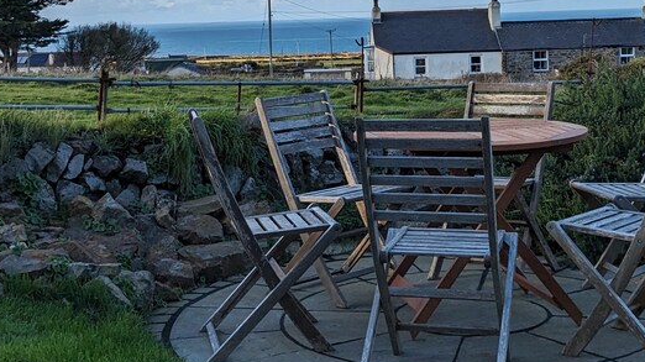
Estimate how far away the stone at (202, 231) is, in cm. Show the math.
Endpoints: (174, 229), (223, 229)
True size ≈ 32.6 cm
Size in pixels = 223 - 174 = 49 px
Focal length ≈ 1000 px
Distance = focal length × true size / size in pixels = 1000 × 32.6 / 49 = 665.3 cm
